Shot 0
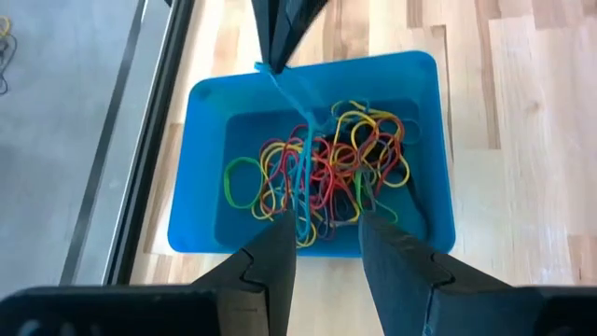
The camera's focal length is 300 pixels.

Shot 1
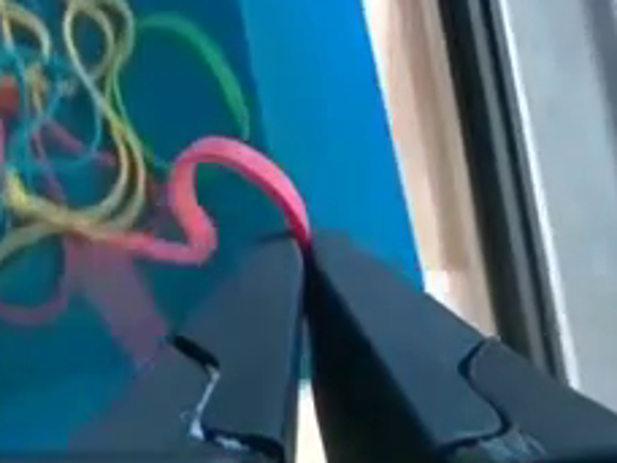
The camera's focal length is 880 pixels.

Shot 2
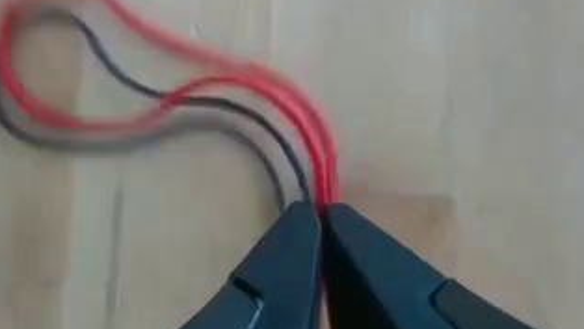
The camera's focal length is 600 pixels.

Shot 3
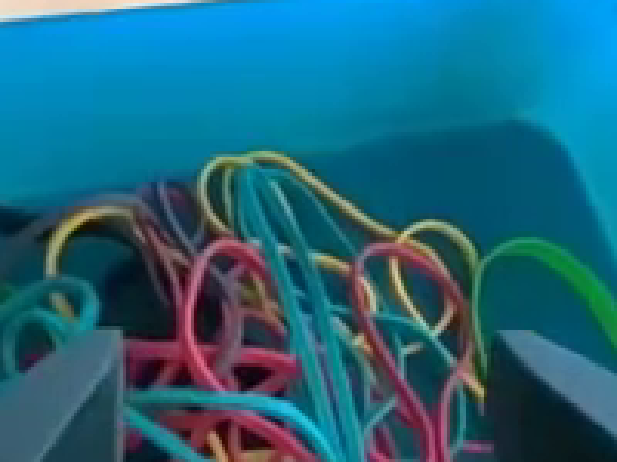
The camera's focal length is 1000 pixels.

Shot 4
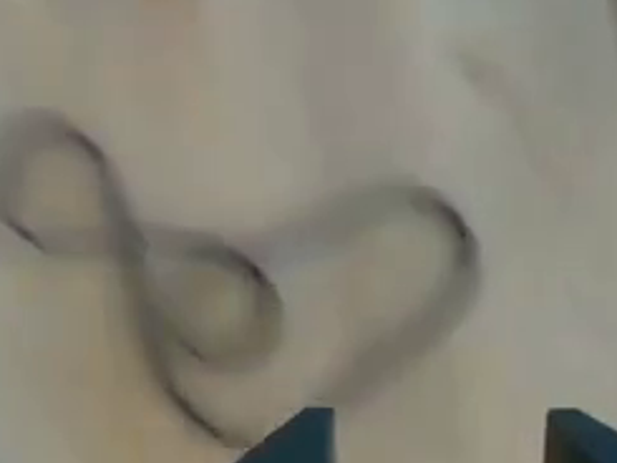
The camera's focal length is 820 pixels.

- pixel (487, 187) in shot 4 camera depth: 0.18 metres
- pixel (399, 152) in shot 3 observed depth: 0.30 metres
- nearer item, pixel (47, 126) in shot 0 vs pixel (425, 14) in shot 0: Pixel (425, 14) in shot 0
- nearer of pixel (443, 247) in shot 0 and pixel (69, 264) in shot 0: Pixel (443, 247) in shot 0
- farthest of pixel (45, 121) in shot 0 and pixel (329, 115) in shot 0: Pixel (45, 121) in shot 0
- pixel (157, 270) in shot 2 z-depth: 0.14 metres
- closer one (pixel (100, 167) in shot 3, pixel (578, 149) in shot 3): Pixel (100, 167) in shot 3
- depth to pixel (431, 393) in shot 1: 0.07 metres
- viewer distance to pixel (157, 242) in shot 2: 0.14 metres
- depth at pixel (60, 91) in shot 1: 0.30 metres
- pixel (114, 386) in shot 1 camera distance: 0.31 metres
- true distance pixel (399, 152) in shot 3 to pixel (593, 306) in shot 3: 0.07 metres
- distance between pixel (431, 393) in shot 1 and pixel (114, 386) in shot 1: 0.26 metres
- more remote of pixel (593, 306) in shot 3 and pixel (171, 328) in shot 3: Pixel (593, 306) in shot 3
